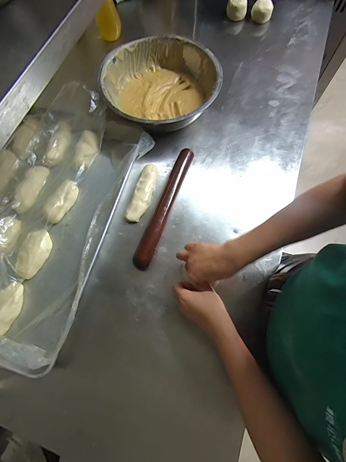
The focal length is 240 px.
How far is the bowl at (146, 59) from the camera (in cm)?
66.1
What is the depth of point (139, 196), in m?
0.58
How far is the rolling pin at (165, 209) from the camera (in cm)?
57.7
